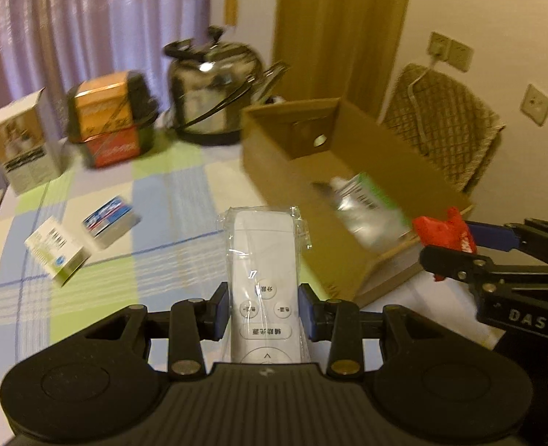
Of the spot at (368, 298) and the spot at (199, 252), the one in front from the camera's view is the spot at (368, 298).
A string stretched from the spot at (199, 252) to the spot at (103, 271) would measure 0.150 meters.
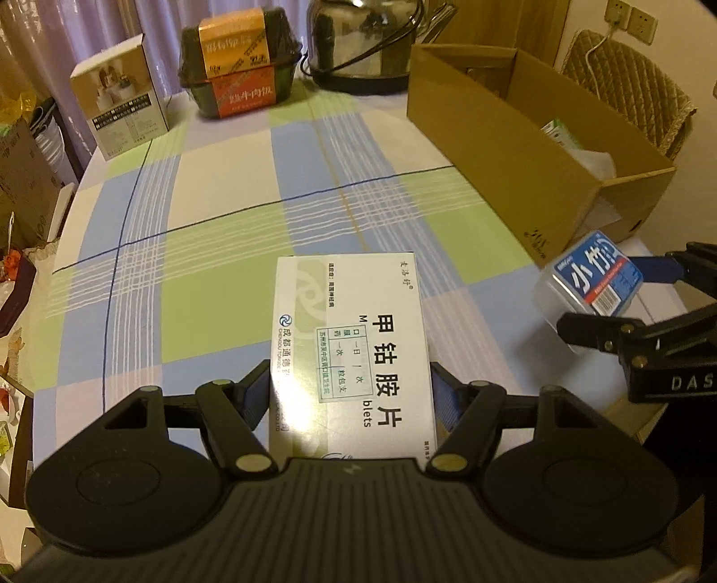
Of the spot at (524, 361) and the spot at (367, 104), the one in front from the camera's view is the spot at (524, 361).
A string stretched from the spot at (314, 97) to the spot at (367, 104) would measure 0.098 meters.
